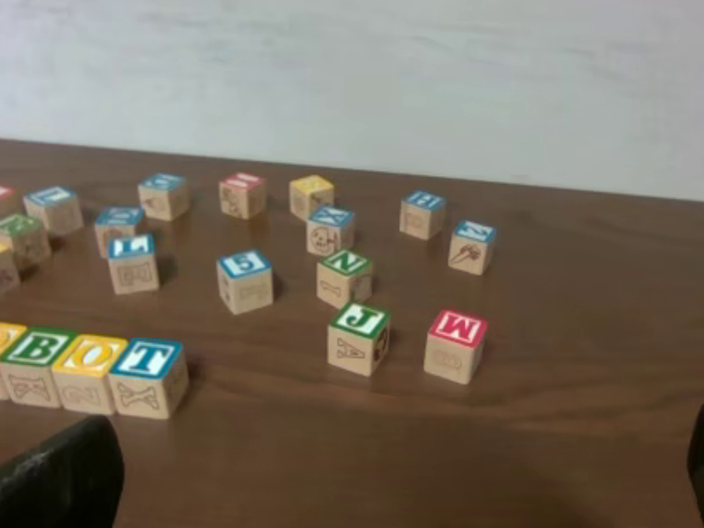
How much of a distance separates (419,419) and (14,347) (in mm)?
227

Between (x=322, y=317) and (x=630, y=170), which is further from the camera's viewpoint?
(x=630, y=170)

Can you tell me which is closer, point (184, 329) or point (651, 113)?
point (184, 329)

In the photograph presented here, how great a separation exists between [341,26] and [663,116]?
13.52 inches

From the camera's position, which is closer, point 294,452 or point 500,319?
point 294,452

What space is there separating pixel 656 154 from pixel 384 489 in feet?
1.595

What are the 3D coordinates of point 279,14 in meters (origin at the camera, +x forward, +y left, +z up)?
(0.557, 0.071, 0.246)

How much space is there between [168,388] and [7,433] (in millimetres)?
86

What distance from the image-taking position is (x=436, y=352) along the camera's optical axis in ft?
1.123

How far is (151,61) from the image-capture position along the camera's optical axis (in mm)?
597

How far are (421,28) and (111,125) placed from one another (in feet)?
1.165

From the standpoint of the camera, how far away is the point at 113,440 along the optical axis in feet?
0.312

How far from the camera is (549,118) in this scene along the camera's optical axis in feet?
1.881

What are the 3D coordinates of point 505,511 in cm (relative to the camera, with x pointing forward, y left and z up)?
(27.1, -7.6, -12.2)

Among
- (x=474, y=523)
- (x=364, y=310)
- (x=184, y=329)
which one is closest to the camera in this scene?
(x=474, y=523)

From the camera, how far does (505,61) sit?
551 millimetres

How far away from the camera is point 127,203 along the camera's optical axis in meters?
0.539

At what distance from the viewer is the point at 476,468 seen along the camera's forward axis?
293 millimetres

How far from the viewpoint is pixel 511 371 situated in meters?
0.355

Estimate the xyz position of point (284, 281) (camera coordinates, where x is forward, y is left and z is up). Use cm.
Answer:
(43.6, 5.1, -1.3)

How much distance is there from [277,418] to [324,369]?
0.152ft

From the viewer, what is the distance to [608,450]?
11.87 inches

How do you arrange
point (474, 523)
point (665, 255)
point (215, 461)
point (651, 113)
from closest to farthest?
point (474, 523)
point (215, 461)
point (665, 255)
point (651, 113)
